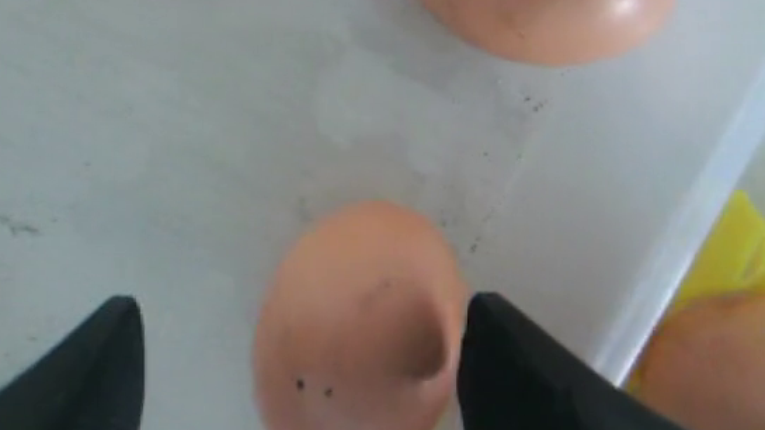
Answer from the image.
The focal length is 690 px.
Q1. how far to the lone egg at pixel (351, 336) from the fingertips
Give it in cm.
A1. 0.9 centimeters.

